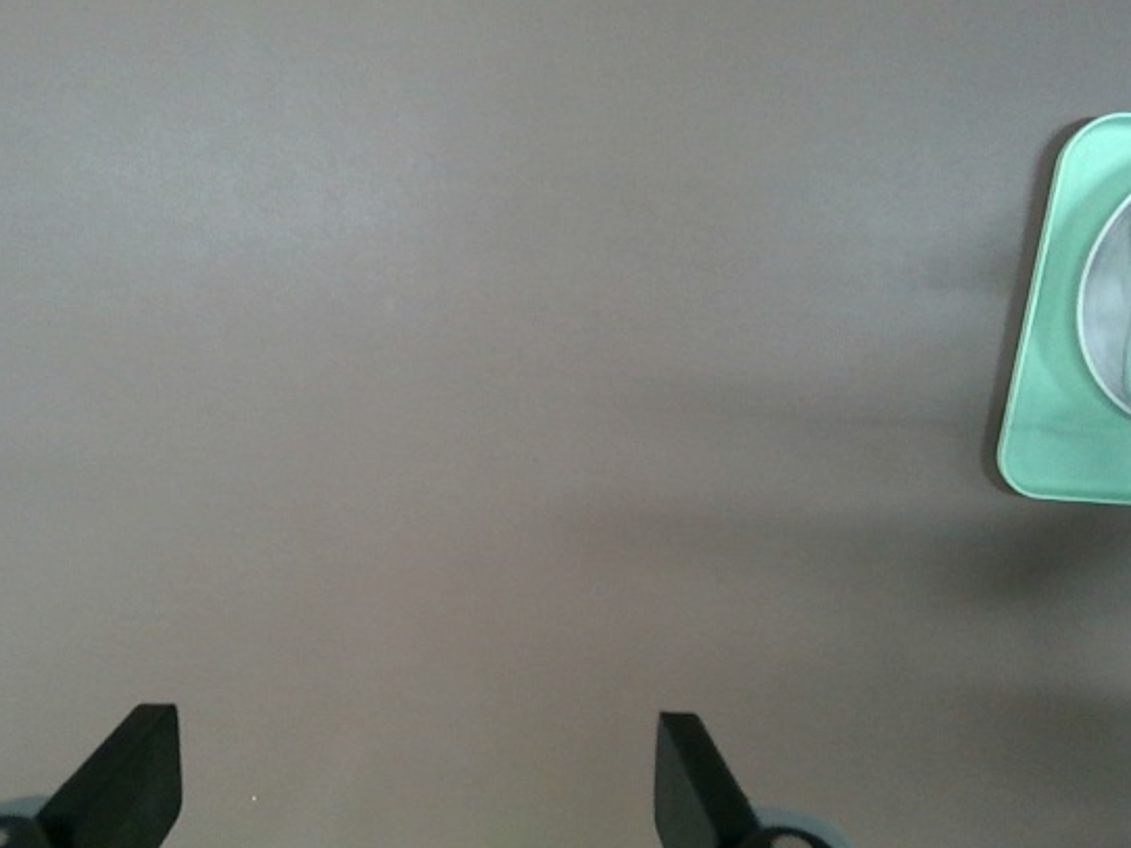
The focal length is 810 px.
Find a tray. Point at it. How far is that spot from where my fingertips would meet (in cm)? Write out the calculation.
Where the fingertips would meet: pixel (419, 757), depth ~ 16.4 cm
Tray: pixel (1069, 362), depth ~ 57.2 cm
Ahead = object depth - fingertip depth = 57.2 - 16.4 = 40.8 cm
Right of the fingertips ~ 43.9 cm
Down from the fingertips ~ -12.6 cm
Total distance = sqrt(ahead**2 + right**2 + down**2) = sqrt(40.8**2 + 43.9**2 + (-12.6)**2) = 61.2 cm
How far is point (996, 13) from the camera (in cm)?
53.6
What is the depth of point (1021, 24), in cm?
53.7
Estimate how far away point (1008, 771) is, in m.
0.640
